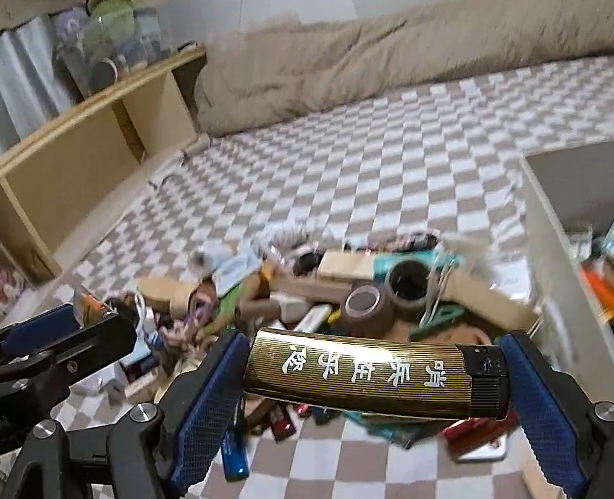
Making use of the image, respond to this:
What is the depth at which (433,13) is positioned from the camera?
0.94 metres

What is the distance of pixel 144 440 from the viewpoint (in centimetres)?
7.1

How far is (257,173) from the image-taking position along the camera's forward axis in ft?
2.75

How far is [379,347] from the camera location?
0.360ft

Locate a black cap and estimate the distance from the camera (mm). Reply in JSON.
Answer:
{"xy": [488, 385], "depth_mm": 94}

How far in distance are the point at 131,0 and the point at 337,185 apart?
0.96 metres

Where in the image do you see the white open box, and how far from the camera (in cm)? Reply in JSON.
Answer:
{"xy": [558, 241], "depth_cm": 20.4}

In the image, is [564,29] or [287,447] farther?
[564,29]

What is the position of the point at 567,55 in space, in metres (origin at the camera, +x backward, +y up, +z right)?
(-0.744, 0.525, 0.675)

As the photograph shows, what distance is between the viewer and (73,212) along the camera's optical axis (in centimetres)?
98.9

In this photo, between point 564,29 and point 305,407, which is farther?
point 564,29

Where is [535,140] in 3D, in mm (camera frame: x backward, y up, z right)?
(-526, 180, 370)

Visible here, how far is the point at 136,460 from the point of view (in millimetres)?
64

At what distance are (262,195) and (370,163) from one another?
219 mm

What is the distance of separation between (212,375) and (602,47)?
1.14 metres

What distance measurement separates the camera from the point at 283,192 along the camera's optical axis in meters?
0.72

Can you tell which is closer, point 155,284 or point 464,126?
point 155,284

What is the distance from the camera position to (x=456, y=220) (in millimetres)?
453

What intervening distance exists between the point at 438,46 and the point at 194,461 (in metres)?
1.09
